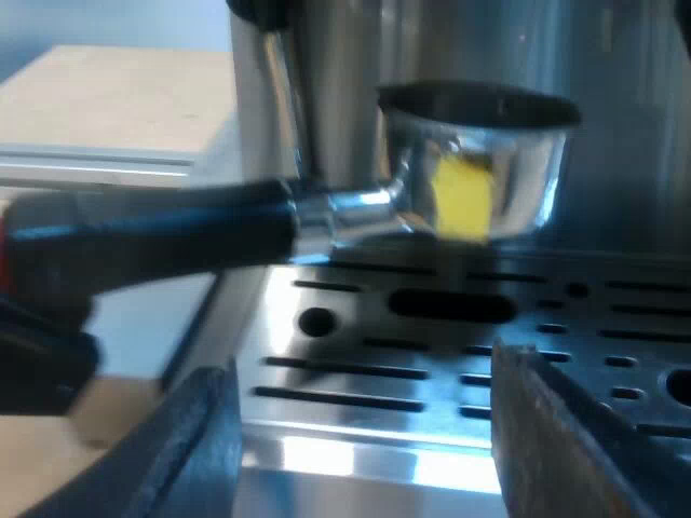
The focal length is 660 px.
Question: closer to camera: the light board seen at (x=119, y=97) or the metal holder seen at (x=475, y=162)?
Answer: The metal holder

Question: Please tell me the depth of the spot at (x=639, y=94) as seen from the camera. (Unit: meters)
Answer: 0.266 m

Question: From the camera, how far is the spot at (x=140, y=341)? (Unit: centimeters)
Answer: 28.5 cm

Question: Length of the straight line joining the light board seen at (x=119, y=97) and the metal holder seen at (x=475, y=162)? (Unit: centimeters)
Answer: 50.2 cm

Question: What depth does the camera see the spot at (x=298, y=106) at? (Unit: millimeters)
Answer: 282 mm

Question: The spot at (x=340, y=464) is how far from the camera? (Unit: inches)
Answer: 9.0 in

